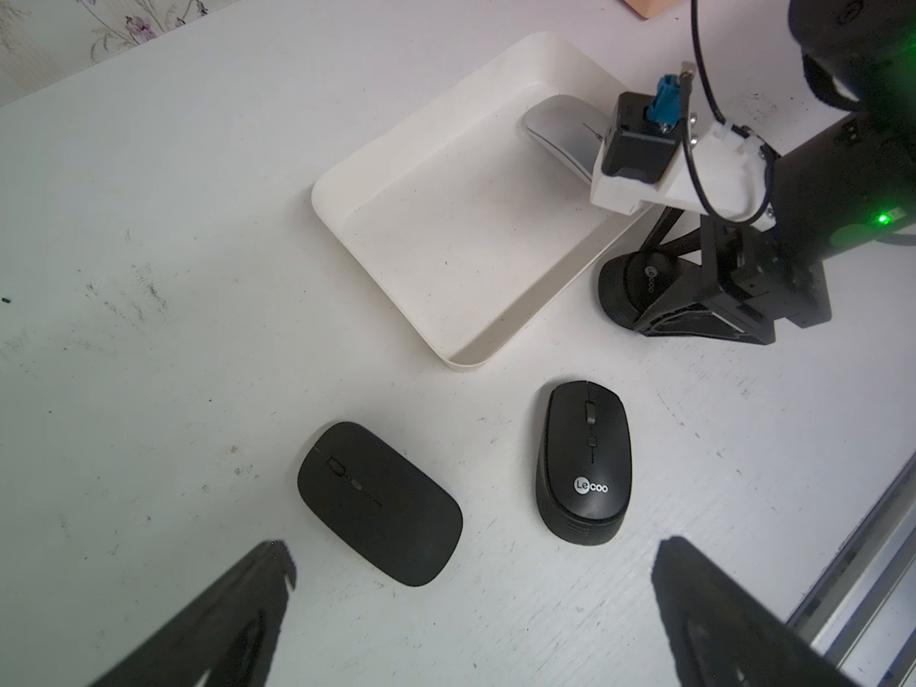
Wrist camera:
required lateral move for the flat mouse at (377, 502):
Left.
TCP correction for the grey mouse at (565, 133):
0.08 m right, 0.09 m up.
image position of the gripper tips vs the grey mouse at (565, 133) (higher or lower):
Lower.
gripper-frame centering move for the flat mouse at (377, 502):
0.06 m left, 0.11 m down.
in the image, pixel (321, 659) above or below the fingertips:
Below.
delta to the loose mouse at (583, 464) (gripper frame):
0.07 m right, 0.09 m down, 0.12 m forward.
